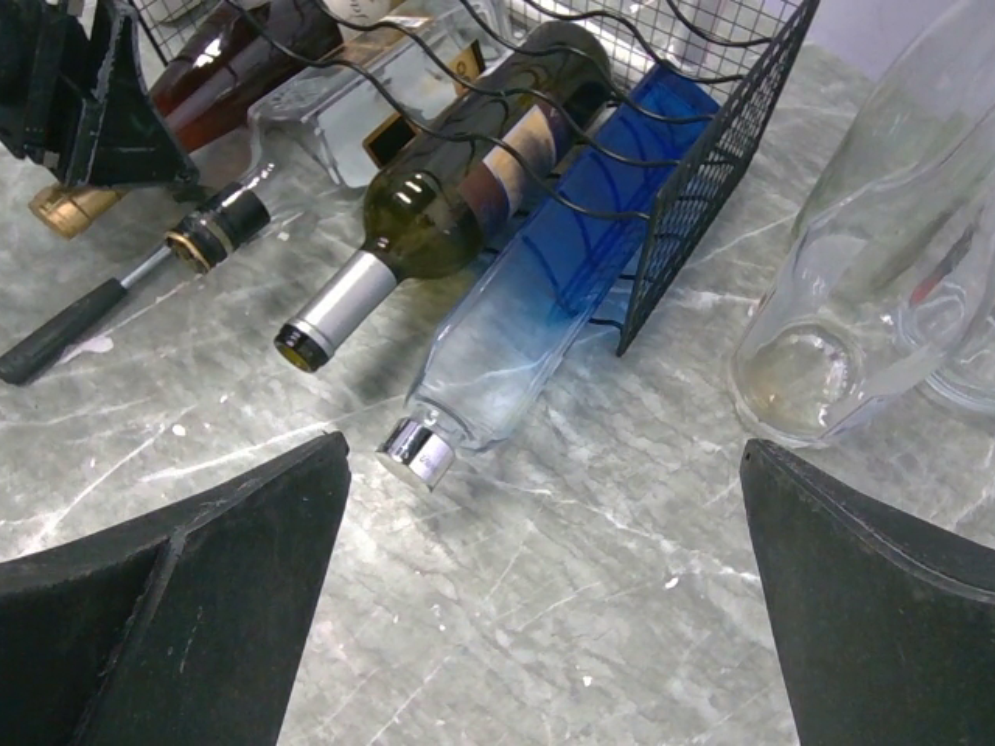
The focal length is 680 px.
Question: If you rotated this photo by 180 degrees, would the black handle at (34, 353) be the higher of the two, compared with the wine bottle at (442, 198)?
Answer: yes

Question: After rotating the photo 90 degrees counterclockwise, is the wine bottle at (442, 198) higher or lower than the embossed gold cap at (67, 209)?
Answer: higher

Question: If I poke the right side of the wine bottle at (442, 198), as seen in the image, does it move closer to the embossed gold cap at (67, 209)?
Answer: yes

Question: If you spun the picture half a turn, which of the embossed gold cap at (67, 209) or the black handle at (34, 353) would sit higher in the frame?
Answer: the black handle

